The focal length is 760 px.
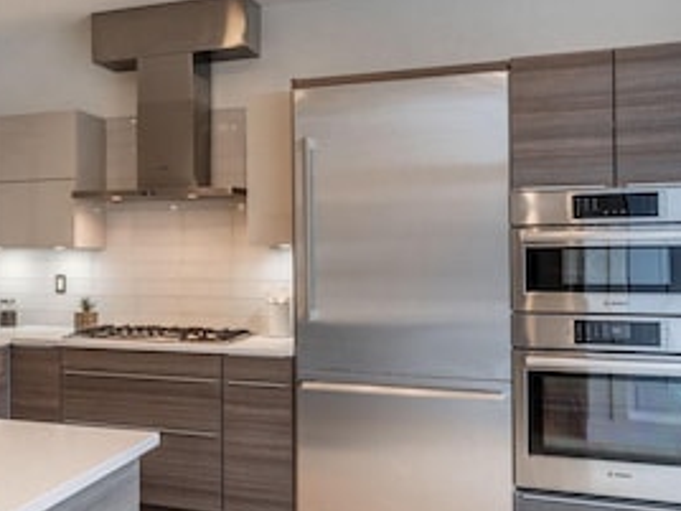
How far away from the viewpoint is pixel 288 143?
3.92 meters

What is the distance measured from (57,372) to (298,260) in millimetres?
1436

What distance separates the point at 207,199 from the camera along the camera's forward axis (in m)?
4.20

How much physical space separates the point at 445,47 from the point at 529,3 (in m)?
0.43

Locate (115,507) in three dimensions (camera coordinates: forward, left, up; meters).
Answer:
(1.66, 0.51, -0.57)

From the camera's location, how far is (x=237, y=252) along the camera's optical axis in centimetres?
430

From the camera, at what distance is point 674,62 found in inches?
133

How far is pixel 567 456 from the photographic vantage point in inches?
136

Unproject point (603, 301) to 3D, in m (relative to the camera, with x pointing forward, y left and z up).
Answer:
(3.43, -1.02, -0.19)

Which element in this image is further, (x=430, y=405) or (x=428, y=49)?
(x=428, y=49)

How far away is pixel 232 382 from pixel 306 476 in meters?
0.55

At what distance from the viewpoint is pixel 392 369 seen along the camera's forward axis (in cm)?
354

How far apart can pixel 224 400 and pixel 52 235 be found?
1.41 metres

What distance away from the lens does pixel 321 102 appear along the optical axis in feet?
11.9

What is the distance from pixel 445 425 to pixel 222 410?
103cm

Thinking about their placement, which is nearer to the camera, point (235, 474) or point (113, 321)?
point (235, 474)

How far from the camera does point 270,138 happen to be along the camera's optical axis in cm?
393

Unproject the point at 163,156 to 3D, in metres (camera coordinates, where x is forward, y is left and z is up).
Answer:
(4.07, 0.97, 0.54)

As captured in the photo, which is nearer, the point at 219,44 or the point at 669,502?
the point at 669,502

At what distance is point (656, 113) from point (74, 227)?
9.32 feet

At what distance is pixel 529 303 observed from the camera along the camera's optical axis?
3.47 meters
